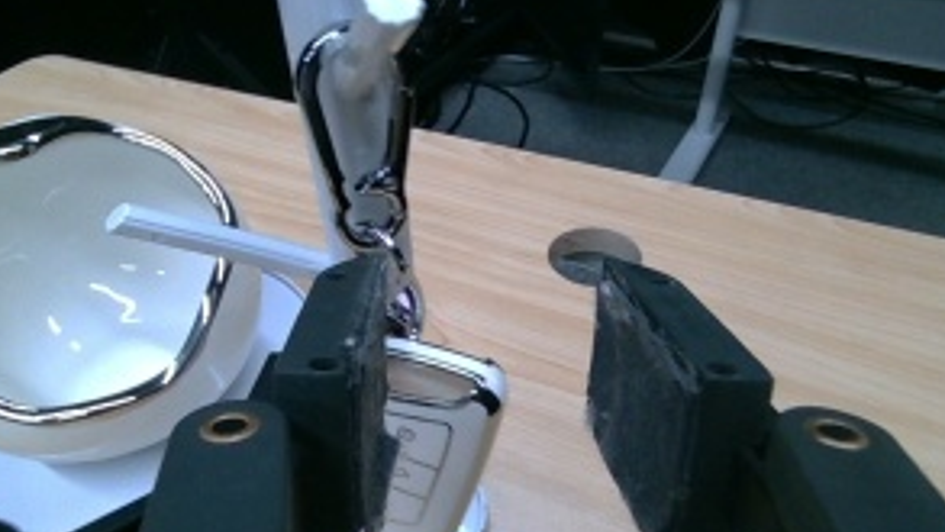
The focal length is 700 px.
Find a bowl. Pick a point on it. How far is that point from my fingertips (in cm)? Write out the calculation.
Where the fingertips would meet: at (489, 333), depth ≈ 11.2 cm
Bowl: at (66, 333), depth ≈ 30.3 cm
Forward = object depth - fingertip depth = 30.3 - 11.2 = 19.1 cm
Right of the fingertips ≈ -16.8 cm
Down from the fingertips ≈ 1.1 cm
Distance = √(forward² + right² + down²) = √(19.1² + (-16.8)² + 1.1²) = 25.5 cm
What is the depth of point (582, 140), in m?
1.699
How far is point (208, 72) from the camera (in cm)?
152.1
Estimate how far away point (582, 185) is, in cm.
42.9
